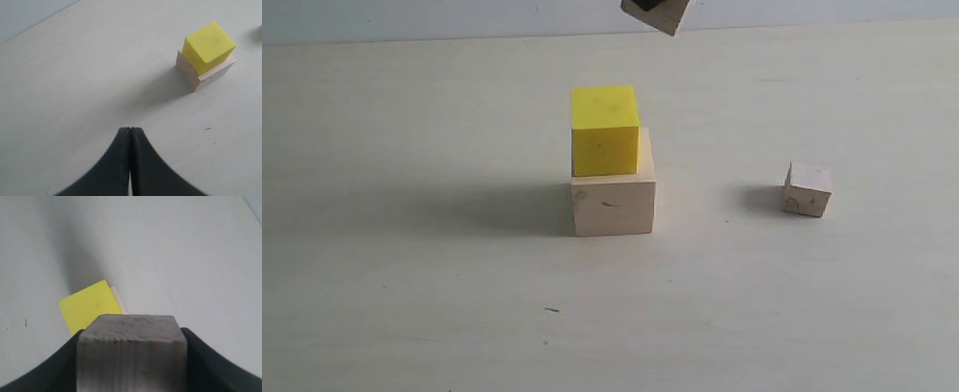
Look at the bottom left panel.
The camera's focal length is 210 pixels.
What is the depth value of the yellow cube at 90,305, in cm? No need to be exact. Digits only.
24
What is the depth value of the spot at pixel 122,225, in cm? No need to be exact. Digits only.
41
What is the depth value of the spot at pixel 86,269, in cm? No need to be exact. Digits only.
39
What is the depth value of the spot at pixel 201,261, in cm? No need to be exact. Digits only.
40
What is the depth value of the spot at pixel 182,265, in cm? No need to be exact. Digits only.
40
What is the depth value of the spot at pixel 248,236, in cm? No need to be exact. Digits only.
42
